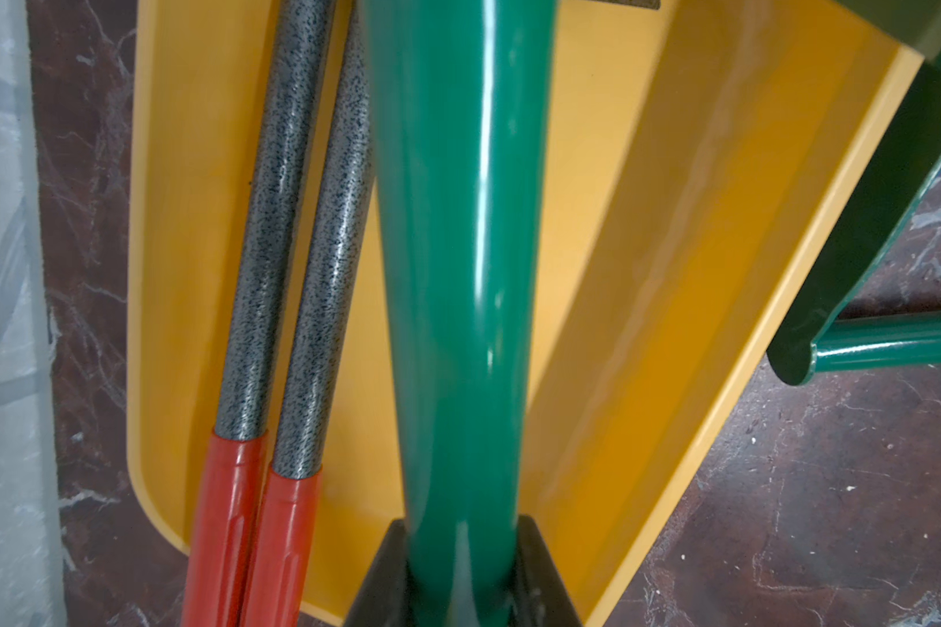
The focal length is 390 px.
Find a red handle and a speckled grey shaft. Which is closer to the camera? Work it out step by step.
Red handle: pixel (225, 498), depth ≈ 17.9 cm
Speckled grey shaft: pixel (306, 7), depth ≈ 15.9 cm
Compare the depths: 15.9 < 17.9
Closer: speckled grey shaft
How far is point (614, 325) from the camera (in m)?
0.21
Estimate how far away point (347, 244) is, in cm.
16.7
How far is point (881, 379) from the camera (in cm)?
20.2
